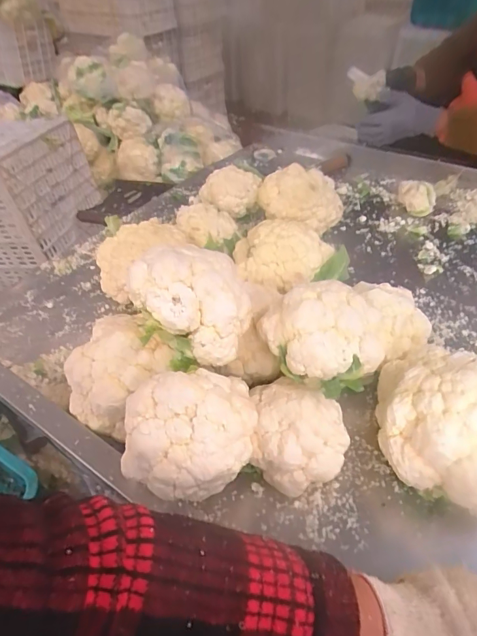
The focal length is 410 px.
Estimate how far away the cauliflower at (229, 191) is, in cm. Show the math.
Edge pixels: (207, 177), (256, 202)
Physical span ≈ 12.5 cm
Span in the image = √((256 - 207)² + (202 - 177)²) = 55 px
Distance from the camera = focal length × physical span / span in the image = 410 × 12.5 / 55 = 93.2 cm
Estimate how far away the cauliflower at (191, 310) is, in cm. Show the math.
Edge pixels: (132, 303), (251, 303)
Physical span ≈ 14.2 cm
Span in the image = 251 - 132 = 119 px
Distance from the camera = focal length × physical span / span in the image = 410 × 14.2 / 119 = 48.9 cm
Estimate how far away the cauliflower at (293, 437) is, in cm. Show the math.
Edge pixels: (289, 379), (289, 497)
Physical span ≈ 14.4 cm
Span in the image = 497 - 379 = 118 px
Distance from the camera = focal length × physical span / span in the image = 410 × 14.4 / 118 = 50.0 cm
